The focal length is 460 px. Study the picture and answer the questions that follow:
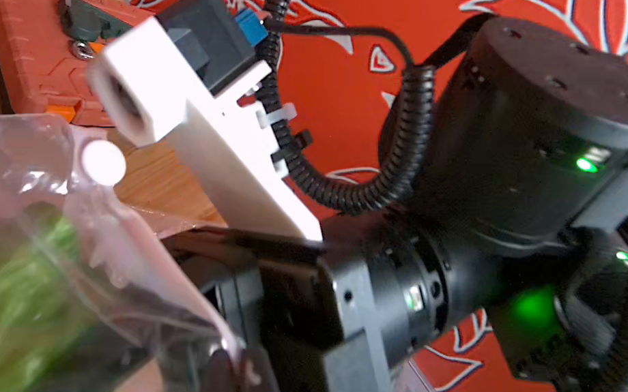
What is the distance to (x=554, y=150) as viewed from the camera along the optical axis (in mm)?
163

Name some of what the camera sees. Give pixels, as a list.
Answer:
- white slider (104,163)

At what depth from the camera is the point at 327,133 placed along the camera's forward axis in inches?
29.63

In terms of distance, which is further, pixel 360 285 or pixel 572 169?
pixel 572 169

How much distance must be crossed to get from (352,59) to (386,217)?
0.548m

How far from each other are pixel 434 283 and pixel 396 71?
544 millimetres

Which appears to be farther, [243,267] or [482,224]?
[482,224]

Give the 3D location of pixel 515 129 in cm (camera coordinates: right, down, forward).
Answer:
(6.5, -2.2, 16.4)

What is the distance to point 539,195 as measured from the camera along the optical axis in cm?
17.4

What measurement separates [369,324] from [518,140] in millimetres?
77

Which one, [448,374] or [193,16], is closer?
[193,16]

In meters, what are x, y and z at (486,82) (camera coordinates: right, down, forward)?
(0.058, -0.038, 0.166)

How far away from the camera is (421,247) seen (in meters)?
0.188

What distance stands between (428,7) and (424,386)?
550 millimetres

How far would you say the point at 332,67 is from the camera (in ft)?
2.337

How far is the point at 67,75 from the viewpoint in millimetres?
454

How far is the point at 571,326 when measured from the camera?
0.190 m

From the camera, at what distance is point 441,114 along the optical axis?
185mm
